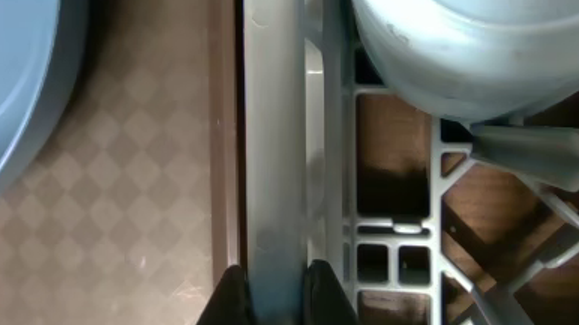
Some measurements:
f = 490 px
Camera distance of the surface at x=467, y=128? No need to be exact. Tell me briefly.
Around 6 inches.
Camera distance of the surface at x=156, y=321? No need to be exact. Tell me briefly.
Around 8 inches.
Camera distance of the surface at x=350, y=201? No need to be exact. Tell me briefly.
Around 6 inches.
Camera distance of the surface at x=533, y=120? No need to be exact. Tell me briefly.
Around 6 inches.
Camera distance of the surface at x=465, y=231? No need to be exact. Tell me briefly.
Around 7 inches.
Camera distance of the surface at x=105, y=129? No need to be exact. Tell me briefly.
Around 8 inches.
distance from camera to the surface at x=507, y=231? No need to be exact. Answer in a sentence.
I'd say 7 inches.
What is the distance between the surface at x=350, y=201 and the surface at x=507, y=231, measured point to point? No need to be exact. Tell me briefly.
2 inches or so.
